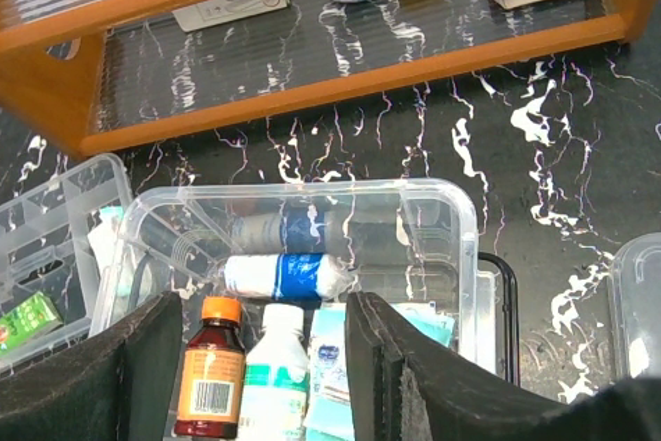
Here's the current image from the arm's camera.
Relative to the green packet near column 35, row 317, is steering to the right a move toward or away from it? away from
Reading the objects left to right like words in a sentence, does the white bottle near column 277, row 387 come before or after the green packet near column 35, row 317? after
